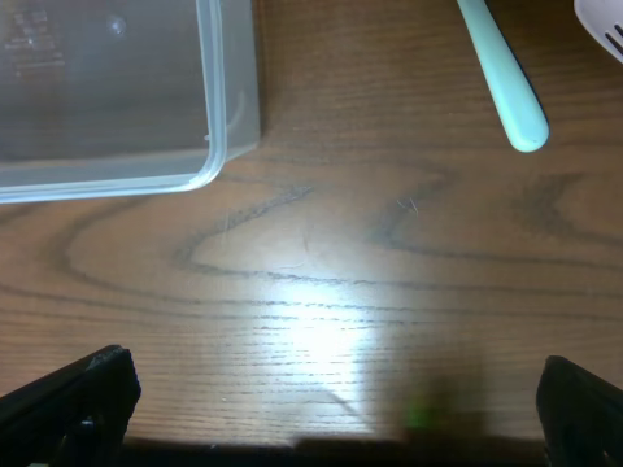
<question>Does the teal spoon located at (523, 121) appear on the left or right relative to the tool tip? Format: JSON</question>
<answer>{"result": "right"}</answer>
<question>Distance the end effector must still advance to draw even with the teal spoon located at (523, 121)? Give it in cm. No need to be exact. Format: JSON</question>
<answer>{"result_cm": 17}</answer>
